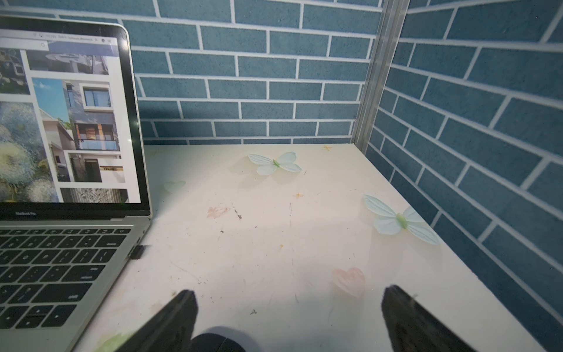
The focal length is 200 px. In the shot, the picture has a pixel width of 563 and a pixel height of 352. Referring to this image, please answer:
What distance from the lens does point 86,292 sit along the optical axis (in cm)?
18.4

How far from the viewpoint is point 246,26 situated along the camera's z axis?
1.201 feet

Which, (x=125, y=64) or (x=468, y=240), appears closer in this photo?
(x=125, y=64)

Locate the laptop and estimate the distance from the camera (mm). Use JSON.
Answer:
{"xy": [61, 274], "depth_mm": 197}

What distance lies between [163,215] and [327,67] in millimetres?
399

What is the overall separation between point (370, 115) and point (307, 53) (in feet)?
0.646

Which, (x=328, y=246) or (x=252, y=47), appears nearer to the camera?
(x=328, y=246)

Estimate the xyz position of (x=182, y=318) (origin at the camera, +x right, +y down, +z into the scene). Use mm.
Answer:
(-42, 53, 82)

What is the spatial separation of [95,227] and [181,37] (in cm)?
32.8

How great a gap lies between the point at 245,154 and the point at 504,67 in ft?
1.331

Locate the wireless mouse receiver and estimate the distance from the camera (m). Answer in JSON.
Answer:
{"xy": [138, 251], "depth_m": 0.222}

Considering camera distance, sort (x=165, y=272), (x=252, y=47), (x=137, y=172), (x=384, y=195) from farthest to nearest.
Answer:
(x=252, y=47) > (x=384, y=195) > (x=137, y=172) > (x=165, y=272)

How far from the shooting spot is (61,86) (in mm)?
223

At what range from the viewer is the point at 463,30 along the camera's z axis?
28.0 centimetres

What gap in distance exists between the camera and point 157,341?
66 mm

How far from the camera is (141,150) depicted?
24.5 cm

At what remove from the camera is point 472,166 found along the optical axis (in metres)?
0.272

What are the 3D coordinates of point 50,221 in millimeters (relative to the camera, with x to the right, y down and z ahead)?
(-295, 47, 250)

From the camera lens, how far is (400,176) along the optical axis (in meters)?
0.402
